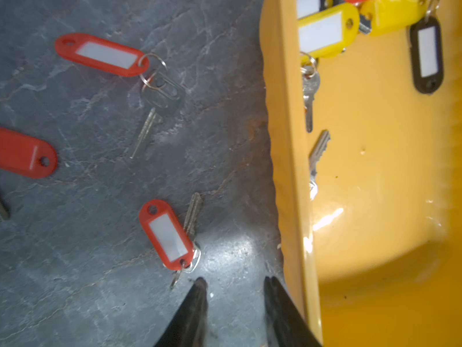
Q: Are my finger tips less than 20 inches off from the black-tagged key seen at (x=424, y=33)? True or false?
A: true
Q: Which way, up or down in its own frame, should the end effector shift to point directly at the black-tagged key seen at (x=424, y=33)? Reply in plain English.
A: The gripper should go up.
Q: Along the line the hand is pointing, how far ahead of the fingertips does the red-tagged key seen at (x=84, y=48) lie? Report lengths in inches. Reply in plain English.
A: 2.5 inches ahead.
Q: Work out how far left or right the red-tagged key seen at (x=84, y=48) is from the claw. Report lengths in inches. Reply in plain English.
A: Maybe 3.3 inches to the left.
